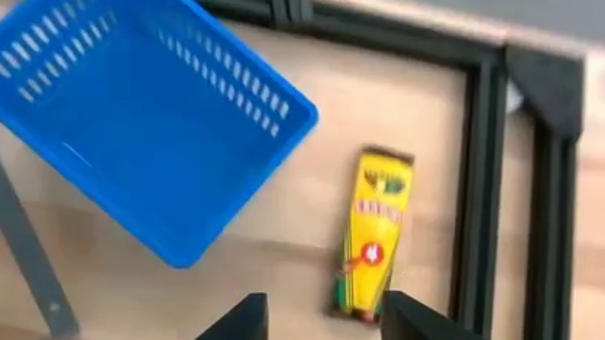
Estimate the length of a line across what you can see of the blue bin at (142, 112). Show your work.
Real span: about 11.2 cm
Edge pixels: (63, 176), (205, 10)
Apparent span = sqrt((205 - 63)^2 + (176 - 10)^2) = 218 px
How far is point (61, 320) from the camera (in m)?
0.274
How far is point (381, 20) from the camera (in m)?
0.316
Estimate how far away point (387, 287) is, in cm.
29.4
